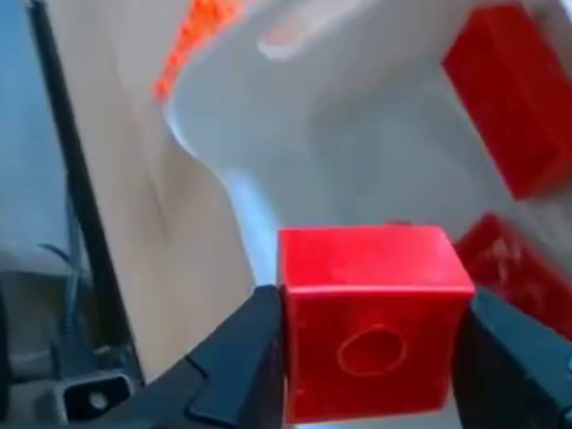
The depth of the point at (122, 248) is 0.354 m.
From where the picture was taken, the point at (271, 225) is about 0.239 m away.
By my estimate, the point at (401, 365) is 0.098 m from the camera.
In this image, the point at (476, 258) is behind the point at (417, 257) by roughly 0.109 m.
Of the pair the point at (276, 342) and the point at (524, 42), the one farther out is the point at (524, 42).
